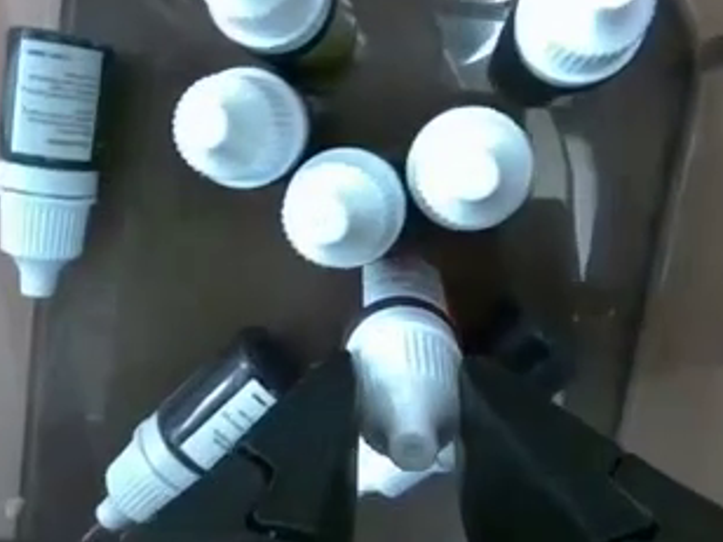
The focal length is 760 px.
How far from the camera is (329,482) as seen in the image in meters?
0.068

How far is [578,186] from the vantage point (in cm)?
14.2

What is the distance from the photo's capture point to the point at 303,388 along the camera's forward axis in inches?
3.61

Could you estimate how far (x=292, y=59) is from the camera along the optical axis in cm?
11.2

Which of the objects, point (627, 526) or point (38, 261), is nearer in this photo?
point (627, 526)

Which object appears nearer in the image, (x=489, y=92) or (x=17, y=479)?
(x=489, y=92)

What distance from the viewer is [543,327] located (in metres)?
0.146

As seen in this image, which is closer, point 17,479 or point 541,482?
point 541,482

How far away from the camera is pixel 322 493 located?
6.6 cm

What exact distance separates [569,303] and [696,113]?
0.041 metres

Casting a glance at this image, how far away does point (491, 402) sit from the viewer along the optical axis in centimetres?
8.7

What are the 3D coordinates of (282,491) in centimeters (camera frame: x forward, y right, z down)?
(6.6, -0.7, 1.9)

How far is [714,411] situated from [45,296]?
0.136 meters

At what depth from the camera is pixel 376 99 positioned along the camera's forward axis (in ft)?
0.473

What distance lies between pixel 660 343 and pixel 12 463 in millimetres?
137

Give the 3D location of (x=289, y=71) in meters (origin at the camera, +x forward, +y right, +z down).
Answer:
(0.121, -0.012, -0.032)

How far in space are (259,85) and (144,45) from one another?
60mm

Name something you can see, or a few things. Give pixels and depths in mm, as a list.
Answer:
- bin (146, 280): 155 mm
